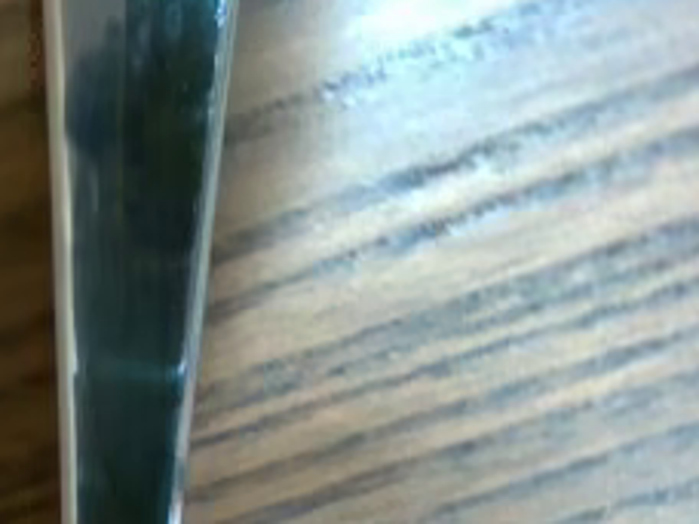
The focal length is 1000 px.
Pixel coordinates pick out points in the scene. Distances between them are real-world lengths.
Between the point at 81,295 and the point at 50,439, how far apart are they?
0.044 feet

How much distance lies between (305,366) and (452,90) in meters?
0.025

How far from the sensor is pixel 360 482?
0.292 feet

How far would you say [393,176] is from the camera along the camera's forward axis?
83 millimetres

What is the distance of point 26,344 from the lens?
0.081m

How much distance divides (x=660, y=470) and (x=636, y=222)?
23 millimetres

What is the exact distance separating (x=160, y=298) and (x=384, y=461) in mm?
25

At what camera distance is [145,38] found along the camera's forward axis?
0.077 m

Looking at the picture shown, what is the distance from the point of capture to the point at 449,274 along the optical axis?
8.6cm

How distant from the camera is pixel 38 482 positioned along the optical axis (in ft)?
0.274

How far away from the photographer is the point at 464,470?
3.56 inches

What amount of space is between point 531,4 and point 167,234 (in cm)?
3.2

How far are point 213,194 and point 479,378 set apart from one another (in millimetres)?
28

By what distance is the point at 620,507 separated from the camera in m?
0.094

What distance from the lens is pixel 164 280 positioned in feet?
0.266

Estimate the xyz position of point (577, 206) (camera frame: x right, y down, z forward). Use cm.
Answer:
(1.8, -0.4, 8.7)

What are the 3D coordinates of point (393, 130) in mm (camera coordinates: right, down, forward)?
(3, -10, 83)

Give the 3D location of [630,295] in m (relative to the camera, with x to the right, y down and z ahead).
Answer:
(0.022, 0.003, 0.089)
